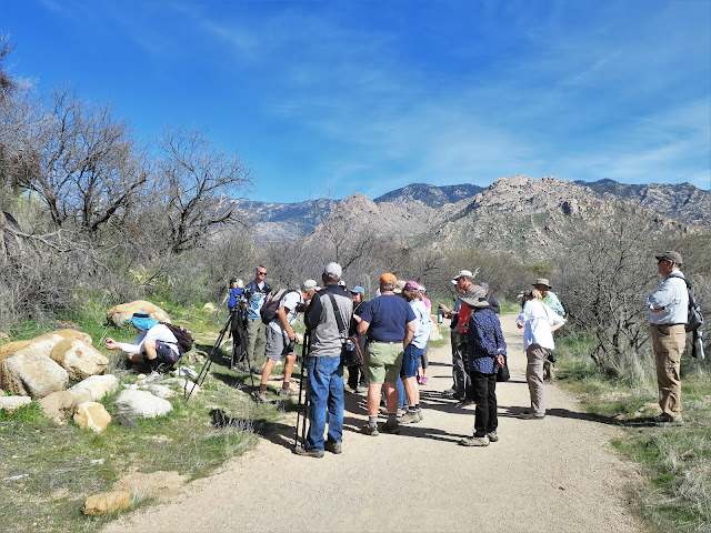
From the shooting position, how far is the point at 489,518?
12.9 feet

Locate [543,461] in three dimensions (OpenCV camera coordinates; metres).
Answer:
(2.08, 2.15, 5.18)

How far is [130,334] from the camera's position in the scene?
9945 millimetres

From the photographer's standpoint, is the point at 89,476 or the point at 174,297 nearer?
the point at 89,476

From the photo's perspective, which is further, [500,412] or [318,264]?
[318,264]

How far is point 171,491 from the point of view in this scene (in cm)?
442

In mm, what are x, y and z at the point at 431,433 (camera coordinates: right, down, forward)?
(999, 2195, 6148)

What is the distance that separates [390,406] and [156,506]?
306cm

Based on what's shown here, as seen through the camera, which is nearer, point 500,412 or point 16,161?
point 500,412

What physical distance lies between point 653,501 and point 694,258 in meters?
16.1

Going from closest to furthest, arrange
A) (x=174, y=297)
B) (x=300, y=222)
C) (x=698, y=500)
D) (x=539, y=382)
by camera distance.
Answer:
(x=698, y=500)
(x=539, y=382)
(x=174, y=297)
(x=300, y=222)

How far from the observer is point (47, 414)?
5445mm

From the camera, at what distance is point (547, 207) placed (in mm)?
78875

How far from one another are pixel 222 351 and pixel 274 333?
3507 millimetres

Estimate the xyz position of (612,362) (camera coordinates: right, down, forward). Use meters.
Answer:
(4.93, 1.84, 8.98)

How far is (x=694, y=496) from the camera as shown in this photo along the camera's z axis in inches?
159

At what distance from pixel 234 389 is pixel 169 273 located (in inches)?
346

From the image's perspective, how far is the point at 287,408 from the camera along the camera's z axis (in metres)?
7.10

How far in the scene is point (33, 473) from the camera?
4395mm

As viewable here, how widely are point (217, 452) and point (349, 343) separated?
1984 millimetres

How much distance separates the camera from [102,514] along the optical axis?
3867mm

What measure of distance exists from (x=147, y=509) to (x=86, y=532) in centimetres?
52

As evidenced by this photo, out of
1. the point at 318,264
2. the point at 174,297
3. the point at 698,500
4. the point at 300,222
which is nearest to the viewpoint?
the point at 698,500
